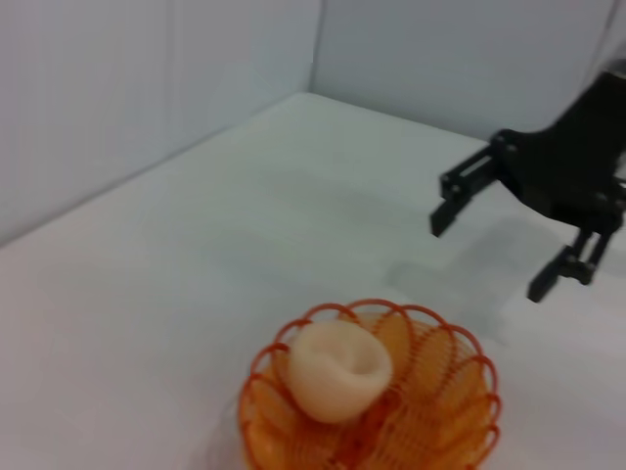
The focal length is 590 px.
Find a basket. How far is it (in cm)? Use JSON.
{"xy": [461, 393], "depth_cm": 36.5}
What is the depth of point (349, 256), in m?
0.542
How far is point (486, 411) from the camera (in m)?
0.332
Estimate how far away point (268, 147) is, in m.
0.730
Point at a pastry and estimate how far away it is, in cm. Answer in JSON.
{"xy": [336, 370], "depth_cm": 33.0}
